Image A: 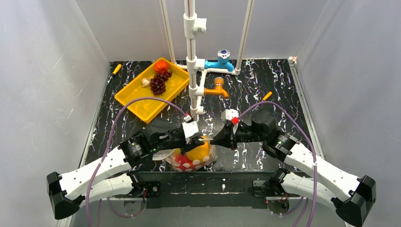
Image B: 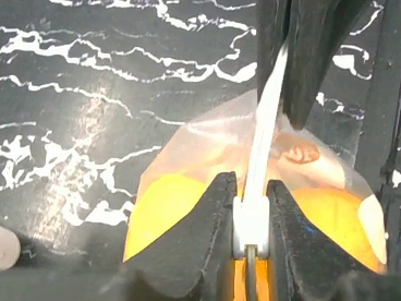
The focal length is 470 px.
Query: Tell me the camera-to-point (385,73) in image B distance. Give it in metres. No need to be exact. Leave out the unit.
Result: 0.39
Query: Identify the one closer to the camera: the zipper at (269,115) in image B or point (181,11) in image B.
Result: zipper at (269,115) in image B
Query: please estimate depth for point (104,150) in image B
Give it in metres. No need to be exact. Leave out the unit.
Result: 0.40
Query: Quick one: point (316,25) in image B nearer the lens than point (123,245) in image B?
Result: yes
